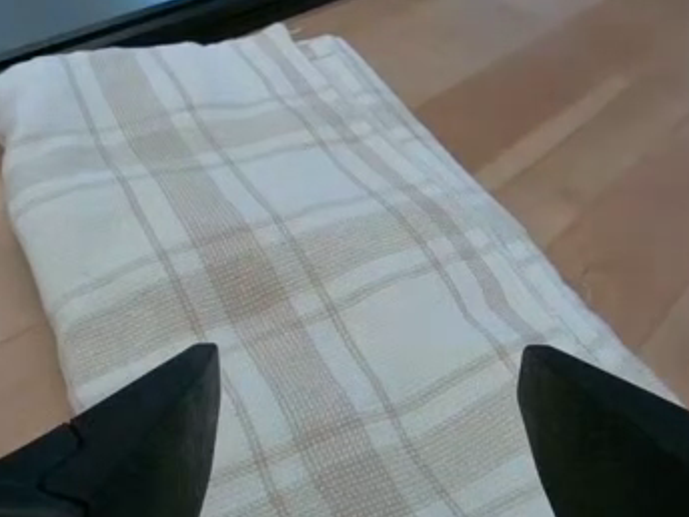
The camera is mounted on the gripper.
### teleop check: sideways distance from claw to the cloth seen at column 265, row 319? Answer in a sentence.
Lining my fingers up with the cloth seen at column 265, row 319 takes a sideways move of 0.025 m to the left.

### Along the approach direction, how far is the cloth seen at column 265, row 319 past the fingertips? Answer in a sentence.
The forward distance from the fingertips along the approach axis to the cloth seen at column 265, row 319 is 0.100 m.

